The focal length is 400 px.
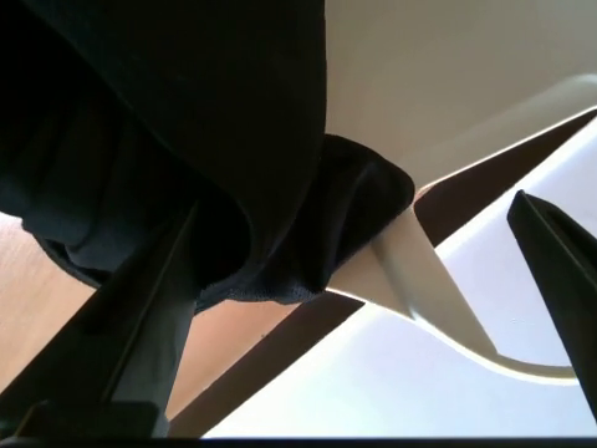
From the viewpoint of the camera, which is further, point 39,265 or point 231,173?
point 39,265

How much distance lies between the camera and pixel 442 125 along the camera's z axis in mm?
180

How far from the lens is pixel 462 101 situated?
0.597ft

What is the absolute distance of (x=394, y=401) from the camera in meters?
0.621

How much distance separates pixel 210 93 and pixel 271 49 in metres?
0.027

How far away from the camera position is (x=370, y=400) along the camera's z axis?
2.157 ft

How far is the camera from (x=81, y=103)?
0.348ft

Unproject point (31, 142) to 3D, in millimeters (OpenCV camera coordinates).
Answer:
(-63, -19, 100)

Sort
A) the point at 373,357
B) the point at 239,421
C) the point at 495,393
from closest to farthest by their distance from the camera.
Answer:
the point at 495,393
the point at 373,357
the point at 239,421

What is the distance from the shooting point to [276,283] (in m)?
0.130

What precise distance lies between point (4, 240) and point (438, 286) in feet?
1.758

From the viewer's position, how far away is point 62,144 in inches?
4.05

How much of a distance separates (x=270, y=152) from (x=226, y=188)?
0.058 ft

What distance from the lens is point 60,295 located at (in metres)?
0.569

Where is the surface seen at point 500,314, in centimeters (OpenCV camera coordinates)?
(27.9, 12.4, 52.8)

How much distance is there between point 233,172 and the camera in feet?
0.375

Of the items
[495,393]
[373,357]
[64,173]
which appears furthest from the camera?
[373,357]

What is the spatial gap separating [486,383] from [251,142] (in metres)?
0.536

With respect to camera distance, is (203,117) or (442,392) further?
(442,392)

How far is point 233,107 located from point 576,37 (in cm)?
16.8

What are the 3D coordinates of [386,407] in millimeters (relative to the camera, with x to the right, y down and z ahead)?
(142, 295, 630)

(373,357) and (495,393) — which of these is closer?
(495,393)

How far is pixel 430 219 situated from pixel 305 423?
0.447 meters
